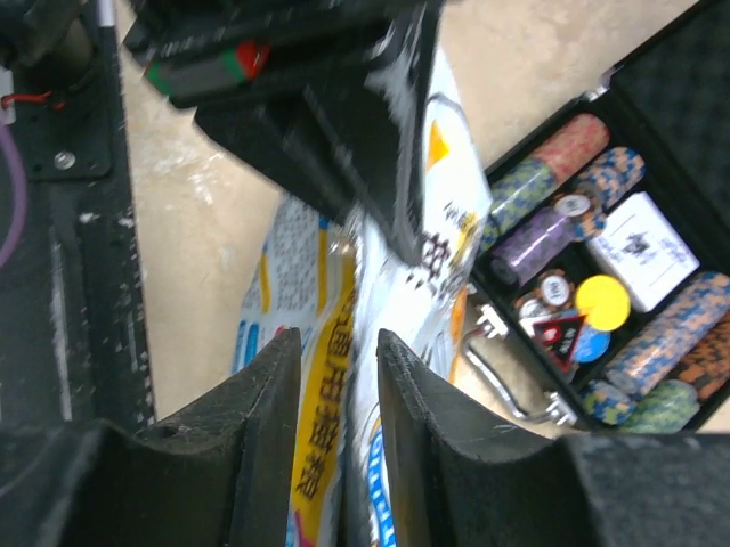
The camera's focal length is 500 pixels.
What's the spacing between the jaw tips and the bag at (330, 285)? Roughly 73 millimeters
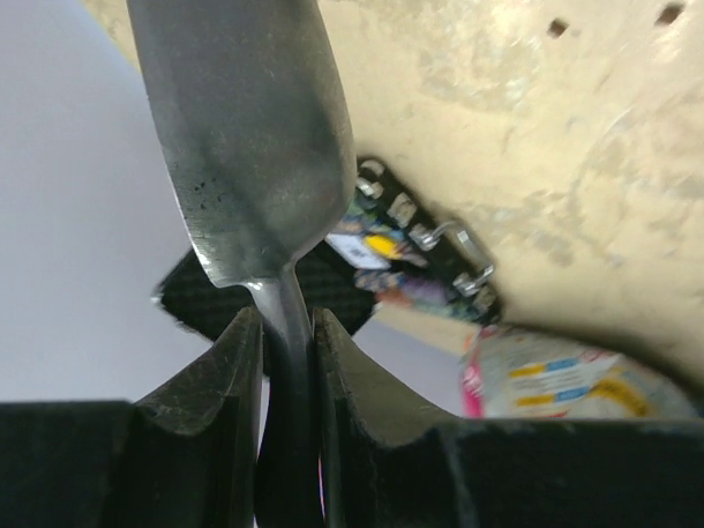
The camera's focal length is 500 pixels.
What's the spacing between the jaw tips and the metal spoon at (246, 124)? Roughly 73 millimeters
